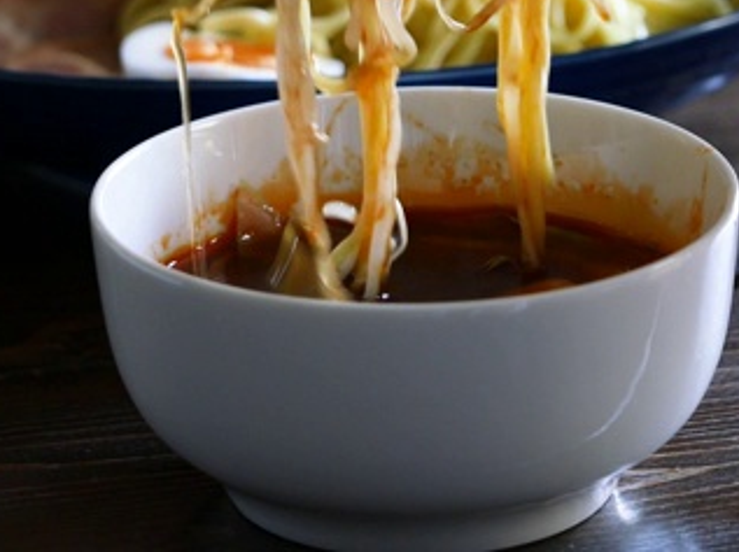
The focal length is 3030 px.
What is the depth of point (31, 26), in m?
0.701
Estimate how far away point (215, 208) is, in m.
0.553
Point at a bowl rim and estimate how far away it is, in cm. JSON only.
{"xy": [238, 87], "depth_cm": 59.4}
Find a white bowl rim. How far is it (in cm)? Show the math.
Location: (434, 306)
Endpoints: (94, 236), (737, 213)
Span in the image = √((737 − 94)² + (236 − 213)²) = 643 px
Real span ≈ 10.5 cm
Distance from the camera = focal length × real span / span in the image = 3030 × 10.5 / 643 = 49.5 cm
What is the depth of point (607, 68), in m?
0.603
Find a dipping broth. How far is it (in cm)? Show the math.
Location: (434, 252)
Endpoints: (164, 262), (667, 252)
Span in the image = √((667 − 164)² + (262 − 252)²) = 503 px
Real span ≈ 9.1 cm
Distance from the camera = focal length × real span / span in the image = 3030 × 9.1 / 503 = 54.8 cm
